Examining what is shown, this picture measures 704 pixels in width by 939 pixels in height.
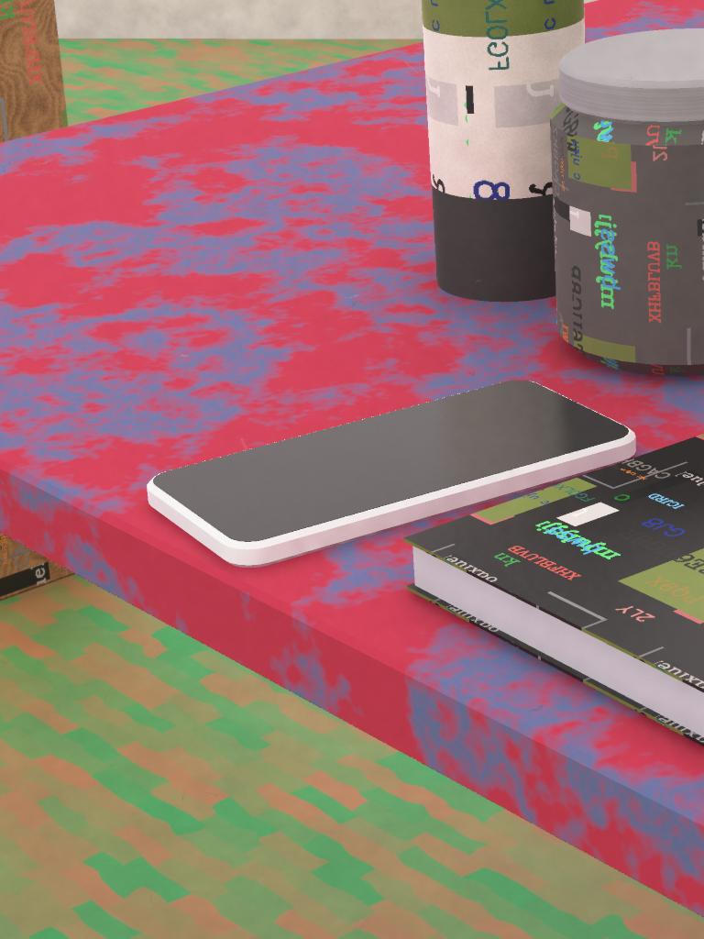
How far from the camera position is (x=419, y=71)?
4.196 feet

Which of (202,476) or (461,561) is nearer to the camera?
(461,561)

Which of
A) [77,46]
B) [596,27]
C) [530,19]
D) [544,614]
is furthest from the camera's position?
[77,46]

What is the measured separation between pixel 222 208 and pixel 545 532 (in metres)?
0.423

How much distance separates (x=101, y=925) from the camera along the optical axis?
1797mm

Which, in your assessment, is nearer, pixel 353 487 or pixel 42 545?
pixel 353 487

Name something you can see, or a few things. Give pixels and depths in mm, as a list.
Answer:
- phone (386, 471): 746 mm

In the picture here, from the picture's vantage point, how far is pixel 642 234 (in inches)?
31.71

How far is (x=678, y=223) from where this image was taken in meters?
0.801

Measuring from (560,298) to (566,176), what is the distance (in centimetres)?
4.7

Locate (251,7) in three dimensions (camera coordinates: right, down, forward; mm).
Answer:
(-191, -877, 4624)

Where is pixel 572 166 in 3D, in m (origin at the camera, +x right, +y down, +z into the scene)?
(0.074, -0.102, 0.817)

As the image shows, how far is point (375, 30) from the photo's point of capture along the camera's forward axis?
4.570 m

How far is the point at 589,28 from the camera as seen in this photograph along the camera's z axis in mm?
1349

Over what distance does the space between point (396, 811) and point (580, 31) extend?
111.5 centimetres

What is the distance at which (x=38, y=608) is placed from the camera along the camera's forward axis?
2320mm

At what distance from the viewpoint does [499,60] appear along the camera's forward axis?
2.893 feet

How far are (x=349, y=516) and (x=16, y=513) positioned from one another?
13.6 cm
